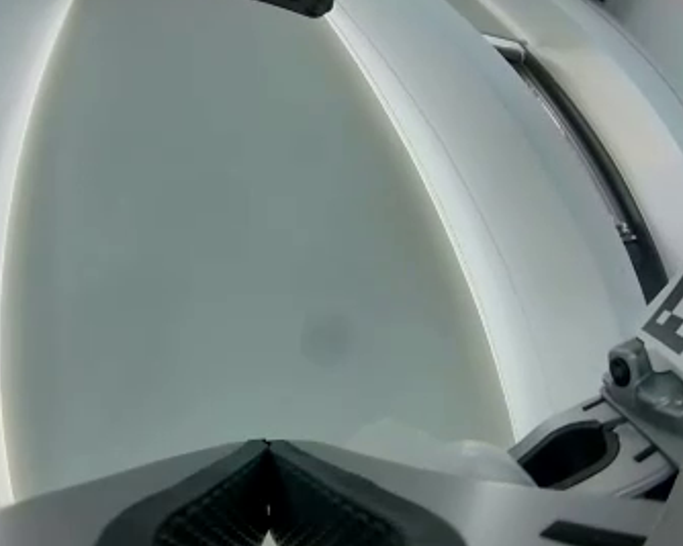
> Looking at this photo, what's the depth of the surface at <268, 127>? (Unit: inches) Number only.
20.3
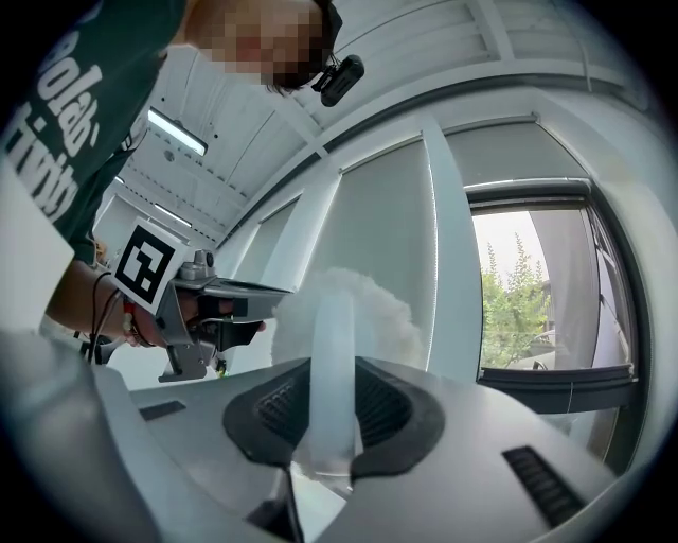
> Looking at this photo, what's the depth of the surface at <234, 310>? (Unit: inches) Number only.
5.1
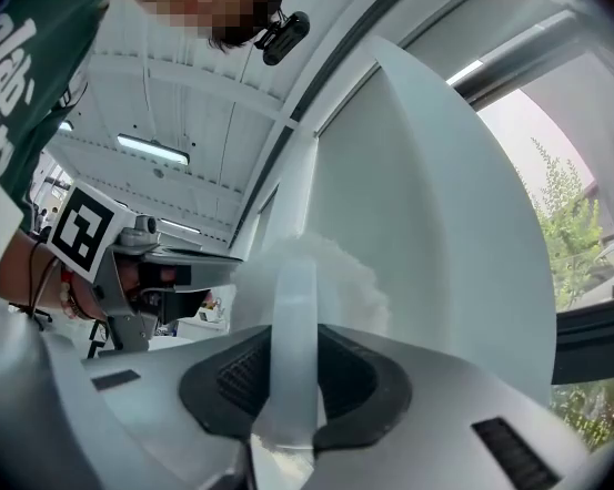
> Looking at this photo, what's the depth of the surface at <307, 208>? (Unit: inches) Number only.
41.1
